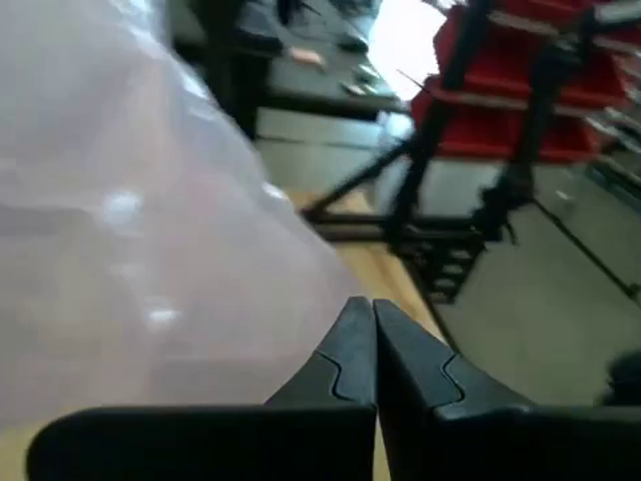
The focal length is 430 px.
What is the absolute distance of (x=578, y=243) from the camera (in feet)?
8.375

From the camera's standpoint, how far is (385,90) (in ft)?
3.654

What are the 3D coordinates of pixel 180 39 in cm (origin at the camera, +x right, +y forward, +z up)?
(-28.2, 89.0, 40.8)

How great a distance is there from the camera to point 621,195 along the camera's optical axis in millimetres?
3119

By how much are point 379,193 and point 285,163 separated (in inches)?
64.98

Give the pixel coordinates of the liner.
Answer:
[84, 213]

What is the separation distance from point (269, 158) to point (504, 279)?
4.786ft

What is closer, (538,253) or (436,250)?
(436,250)

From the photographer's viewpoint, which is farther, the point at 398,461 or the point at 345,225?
the point at 345,225

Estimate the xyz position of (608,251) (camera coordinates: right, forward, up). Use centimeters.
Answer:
(175.4, 253.9, -6.9)

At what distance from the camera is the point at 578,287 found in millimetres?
2207

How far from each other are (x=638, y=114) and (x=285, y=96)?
320.6cm

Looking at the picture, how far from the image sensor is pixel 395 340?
7.9cm

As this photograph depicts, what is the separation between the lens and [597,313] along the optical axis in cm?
207.8

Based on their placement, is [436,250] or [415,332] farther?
[436,250]

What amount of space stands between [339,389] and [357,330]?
2.2cm

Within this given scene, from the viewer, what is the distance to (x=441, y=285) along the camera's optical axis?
3.182 ft

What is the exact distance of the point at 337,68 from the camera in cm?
116.8
